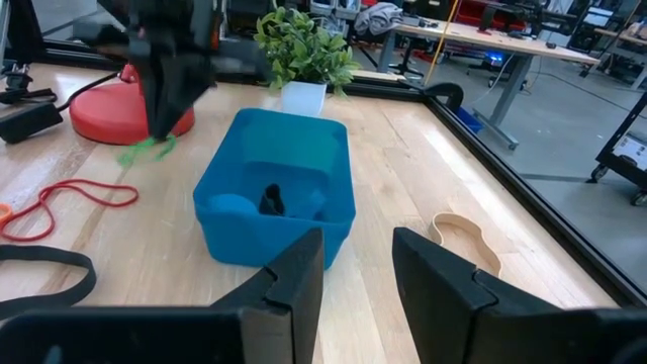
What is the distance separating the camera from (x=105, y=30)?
301 millimetres

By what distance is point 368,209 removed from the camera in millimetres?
376

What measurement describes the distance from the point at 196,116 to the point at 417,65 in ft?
11.66

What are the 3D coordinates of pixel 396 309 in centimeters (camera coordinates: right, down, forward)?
(6.0, 10.5, 27.3)

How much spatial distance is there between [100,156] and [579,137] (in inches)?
156.54

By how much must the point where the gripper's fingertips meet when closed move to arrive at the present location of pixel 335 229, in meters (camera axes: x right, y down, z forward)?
(-0.003, 0.016, 0.145)

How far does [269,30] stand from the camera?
18.08 inches

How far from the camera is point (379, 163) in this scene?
46.7 cm

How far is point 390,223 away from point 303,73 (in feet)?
0.82

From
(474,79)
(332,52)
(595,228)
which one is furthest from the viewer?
(474,79)

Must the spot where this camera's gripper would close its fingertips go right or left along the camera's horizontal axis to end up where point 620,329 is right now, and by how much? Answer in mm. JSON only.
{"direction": "right", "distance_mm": 21}

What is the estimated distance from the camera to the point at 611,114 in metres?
3.98

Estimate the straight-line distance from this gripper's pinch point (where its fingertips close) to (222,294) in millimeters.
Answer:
188

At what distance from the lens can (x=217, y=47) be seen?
0.956ft

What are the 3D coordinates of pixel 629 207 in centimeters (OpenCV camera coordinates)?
(208.7, 15.7, 222.4)

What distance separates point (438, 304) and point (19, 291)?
296mm

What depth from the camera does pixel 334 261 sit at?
305 mm

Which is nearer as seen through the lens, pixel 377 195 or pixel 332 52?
pixel 377 195

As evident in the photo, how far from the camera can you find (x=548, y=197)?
2.15m

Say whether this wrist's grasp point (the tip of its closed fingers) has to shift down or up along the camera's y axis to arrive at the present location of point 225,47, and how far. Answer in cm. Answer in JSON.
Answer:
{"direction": "up", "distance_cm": 14.0}

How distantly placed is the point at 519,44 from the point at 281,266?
2.89 meters

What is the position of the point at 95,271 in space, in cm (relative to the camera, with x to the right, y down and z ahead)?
(-18.1, 6.8, 25.5)

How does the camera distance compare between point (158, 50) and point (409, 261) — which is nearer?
point (409, 261)

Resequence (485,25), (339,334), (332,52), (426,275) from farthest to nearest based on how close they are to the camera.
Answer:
(485,25)
(332,52)
(339,334)
(426,275)

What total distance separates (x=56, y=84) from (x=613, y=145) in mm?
3107

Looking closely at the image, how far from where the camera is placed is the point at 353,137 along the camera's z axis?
0.52 metres
